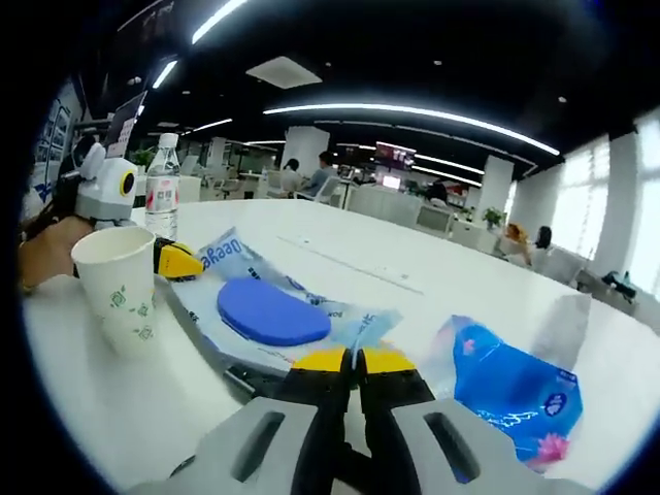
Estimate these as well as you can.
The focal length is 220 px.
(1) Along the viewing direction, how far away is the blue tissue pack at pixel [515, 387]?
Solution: 0.079 metres
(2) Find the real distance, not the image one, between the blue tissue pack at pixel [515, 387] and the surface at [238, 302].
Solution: 0.214 metres
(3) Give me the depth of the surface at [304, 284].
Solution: 0.273 metres
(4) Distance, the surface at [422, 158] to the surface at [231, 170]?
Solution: 4.558 metres
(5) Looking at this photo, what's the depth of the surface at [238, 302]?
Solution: 0.169 metres
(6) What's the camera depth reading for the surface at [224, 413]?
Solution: 0.087 metres
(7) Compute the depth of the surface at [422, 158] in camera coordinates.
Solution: 4.740 metres
